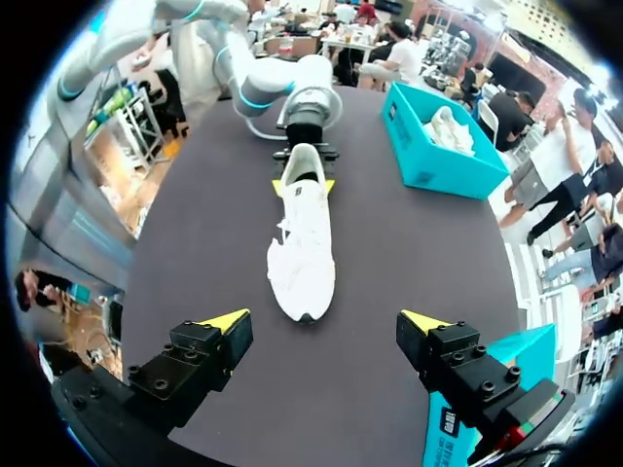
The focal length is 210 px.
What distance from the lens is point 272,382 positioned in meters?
0.264

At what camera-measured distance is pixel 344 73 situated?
192.5cm

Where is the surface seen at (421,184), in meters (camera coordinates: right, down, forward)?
(0.236, -0.136, 0.456)

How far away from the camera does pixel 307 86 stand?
0.352m

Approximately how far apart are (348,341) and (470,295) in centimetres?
28.9

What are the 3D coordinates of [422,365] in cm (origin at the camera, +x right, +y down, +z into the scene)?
(4.4, 5.8, 7.3)

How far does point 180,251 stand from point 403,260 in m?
0.449

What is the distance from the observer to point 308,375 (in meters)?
0.277

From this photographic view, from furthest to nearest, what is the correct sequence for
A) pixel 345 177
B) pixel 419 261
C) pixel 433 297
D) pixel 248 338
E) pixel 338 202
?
pixel 345 177 > pixel 338 202 > pixel 419 261 > pixel 433 297 > pixel 248 338

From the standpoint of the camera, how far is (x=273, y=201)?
16.16 inches

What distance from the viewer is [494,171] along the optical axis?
1.231ft

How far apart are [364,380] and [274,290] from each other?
0.214 metres

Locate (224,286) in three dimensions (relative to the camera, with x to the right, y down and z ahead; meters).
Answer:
(-0.179, 0.084, 0.325)

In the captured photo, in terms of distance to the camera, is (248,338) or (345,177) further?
(345,177)

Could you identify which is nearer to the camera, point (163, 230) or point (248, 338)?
point (248, 338)

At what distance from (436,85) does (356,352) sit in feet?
15.806

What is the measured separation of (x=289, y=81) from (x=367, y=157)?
0.911 feet

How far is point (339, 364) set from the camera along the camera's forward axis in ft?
0.949

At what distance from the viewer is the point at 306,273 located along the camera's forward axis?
28.7cm

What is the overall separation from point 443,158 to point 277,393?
1.824 feet

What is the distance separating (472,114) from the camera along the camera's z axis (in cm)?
181.7

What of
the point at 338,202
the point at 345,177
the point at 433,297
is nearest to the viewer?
the point at 433,297

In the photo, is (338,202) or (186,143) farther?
(186,143)
